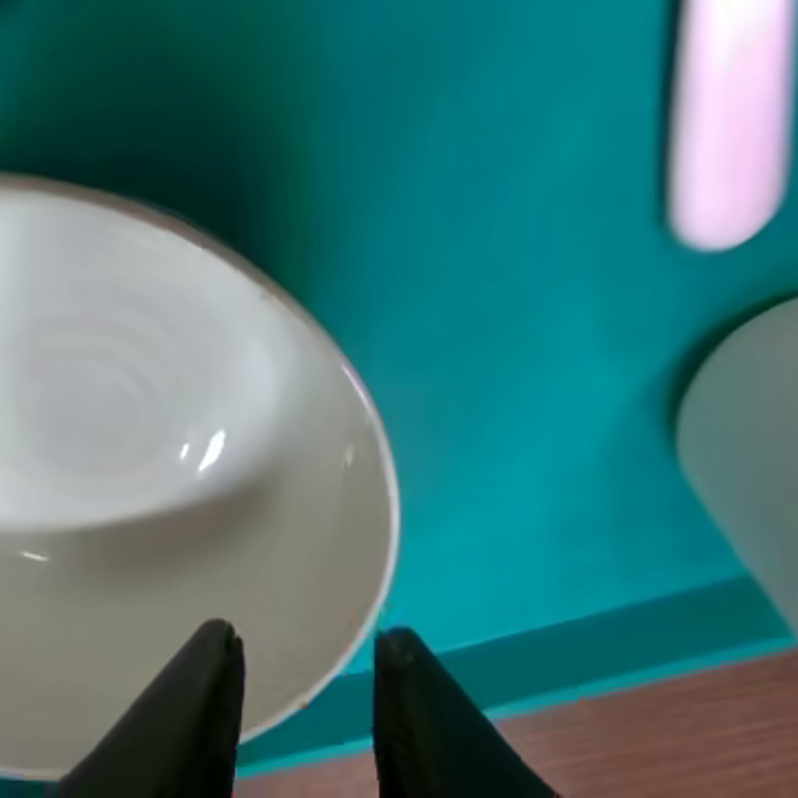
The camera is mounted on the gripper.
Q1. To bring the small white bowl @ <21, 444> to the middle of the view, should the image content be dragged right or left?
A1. right

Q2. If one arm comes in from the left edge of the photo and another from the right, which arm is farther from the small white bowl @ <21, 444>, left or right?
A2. right

